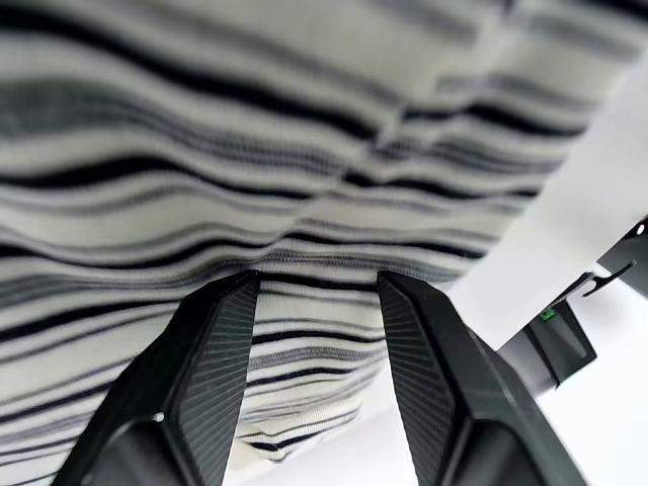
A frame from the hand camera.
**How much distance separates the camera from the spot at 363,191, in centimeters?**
around 8.2cm

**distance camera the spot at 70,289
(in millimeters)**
around 79mm

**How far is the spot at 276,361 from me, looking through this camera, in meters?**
around 0.123m

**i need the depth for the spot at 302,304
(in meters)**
around 0.108m

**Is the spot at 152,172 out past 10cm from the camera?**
no

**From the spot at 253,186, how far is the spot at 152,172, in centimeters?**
around 2.2cm

